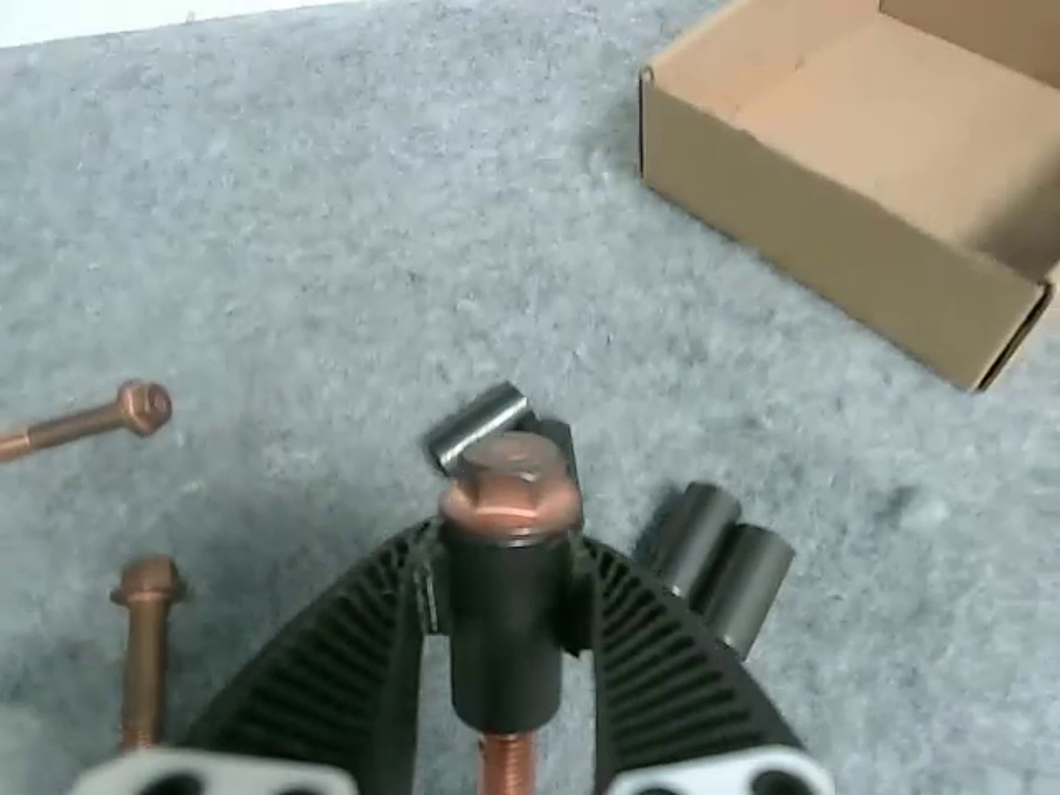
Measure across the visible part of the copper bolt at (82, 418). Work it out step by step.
Actual size ≈ 5.3 cm
Endpoints: (23, 429), (172, 402)
Apparent size = √((172 − 23)² + (429 − 402)²) = 151 px
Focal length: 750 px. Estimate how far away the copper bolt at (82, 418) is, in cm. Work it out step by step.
Distance from the camera = focal length × actual size / apparent size = 750 × 5.3 / 151 = 26.3 cm
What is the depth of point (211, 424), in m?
0.264
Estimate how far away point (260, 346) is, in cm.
28.1
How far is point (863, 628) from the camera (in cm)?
20.4
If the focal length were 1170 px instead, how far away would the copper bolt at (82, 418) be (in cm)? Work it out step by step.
Distance from the camera = focal length × actual size / apparent size = 1170 × 5.3 / 151 = 41.1 cm
